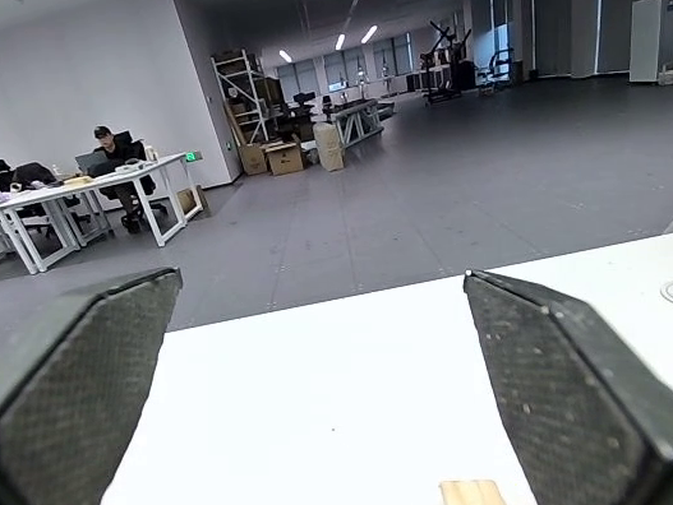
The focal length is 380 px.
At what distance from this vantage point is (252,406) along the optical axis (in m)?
0.403

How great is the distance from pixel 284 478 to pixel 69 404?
305mm

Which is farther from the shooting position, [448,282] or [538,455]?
[448,282]

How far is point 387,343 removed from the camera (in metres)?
0.449

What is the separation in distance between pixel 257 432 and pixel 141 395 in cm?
32.0

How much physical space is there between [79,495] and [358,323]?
445mm

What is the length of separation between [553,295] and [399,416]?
31.4cm

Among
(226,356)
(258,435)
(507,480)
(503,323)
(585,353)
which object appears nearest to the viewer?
(585,353)

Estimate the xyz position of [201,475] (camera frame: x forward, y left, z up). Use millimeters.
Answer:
(340, 121, -199)

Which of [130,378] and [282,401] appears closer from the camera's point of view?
[130,378]

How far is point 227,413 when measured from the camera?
0.400 m

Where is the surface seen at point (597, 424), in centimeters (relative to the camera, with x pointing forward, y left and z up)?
(5.7, -3.8, -2.5)

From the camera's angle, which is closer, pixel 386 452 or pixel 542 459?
pixel 542 459

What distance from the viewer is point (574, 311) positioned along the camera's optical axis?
2.67 inches

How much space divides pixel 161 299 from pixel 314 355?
0.381 meters

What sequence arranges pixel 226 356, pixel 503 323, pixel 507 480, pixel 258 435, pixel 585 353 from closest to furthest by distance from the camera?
pixel 585 353
pixel 503 323
pixel 507 480
pixel 258 435
pixel 226 356

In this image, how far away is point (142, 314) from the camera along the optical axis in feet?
0.277

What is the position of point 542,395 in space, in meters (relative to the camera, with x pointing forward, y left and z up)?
(0.070, -0.037, -0.026)

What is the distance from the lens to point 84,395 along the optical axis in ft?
0.215

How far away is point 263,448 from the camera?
1.156ft

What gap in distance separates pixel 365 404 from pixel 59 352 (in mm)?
347

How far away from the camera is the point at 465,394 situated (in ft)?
1.177

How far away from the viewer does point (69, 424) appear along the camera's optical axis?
0.062 metres
